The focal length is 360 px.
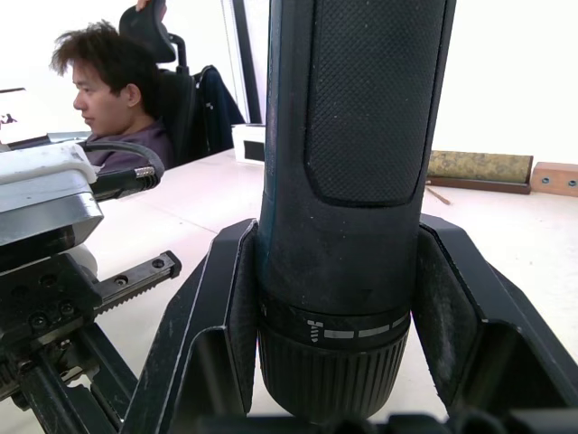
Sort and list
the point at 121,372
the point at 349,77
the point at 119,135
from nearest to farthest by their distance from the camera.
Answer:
the point at 349,77, the point at 121,372, the point at 119,135

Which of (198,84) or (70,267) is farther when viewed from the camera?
(198,84)

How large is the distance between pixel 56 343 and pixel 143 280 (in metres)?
0.036

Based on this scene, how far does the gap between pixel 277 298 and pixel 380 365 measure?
2.8cm

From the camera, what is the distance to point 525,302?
0.200 ft

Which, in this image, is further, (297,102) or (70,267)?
(70,267)

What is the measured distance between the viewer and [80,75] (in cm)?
87.4

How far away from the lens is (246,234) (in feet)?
0.271

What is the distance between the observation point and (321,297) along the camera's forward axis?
73mm

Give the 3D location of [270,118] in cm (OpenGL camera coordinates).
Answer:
(-0.4, 1.9, -7.1)

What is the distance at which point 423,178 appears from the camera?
0.241ft

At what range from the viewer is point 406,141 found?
0.067 metres

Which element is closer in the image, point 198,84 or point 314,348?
point 314,348

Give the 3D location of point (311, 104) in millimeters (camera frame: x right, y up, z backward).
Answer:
(4, 20, -65)

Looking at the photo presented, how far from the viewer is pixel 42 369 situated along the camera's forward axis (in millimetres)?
115

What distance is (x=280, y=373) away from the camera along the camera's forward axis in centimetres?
8.3

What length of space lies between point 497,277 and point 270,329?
47 mm

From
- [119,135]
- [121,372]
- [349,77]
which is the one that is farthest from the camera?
[119,135]

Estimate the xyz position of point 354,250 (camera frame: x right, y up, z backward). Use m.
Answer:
(0.013, -0.007, -0.070)

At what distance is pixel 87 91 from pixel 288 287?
3.330 ft

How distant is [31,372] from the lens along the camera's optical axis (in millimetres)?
115

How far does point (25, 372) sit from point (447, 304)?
12.9cm

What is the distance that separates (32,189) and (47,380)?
0.206 feet
